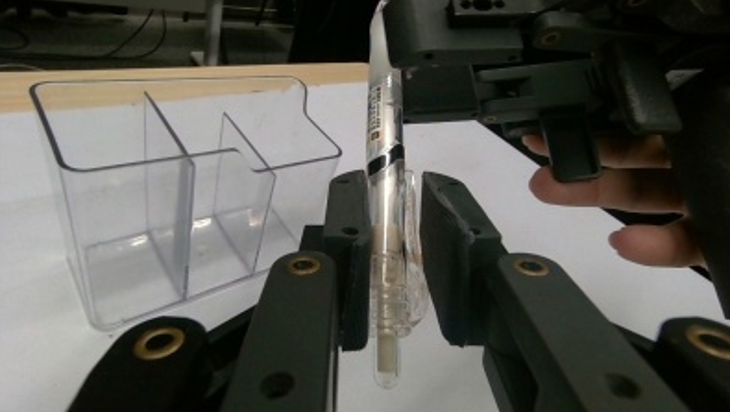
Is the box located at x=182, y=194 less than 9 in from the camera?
yes
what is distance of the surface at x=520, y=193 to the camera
about 17.3 in
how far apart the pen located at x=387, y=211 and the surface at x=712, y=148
about 4.6 in
